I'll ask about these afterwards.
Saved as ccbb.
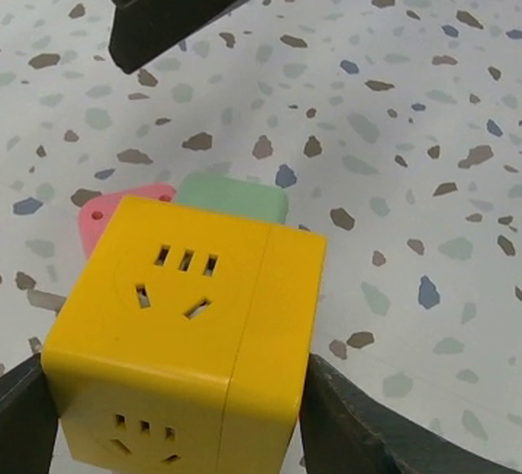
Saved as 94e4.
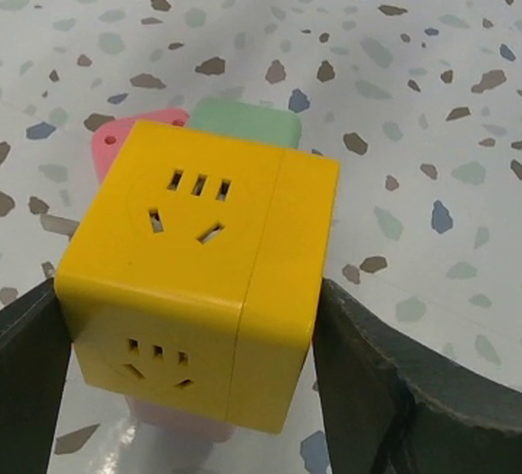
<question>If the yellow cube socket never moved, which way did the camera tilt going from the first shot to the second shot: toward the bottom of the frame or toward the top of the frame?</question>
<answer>toward the bottom of the frame</answer>
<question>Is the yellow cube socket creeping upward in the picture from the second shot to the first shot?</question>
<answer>no</answer>
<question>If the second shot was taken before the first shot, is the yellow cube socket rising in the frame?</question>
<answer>no</answer>
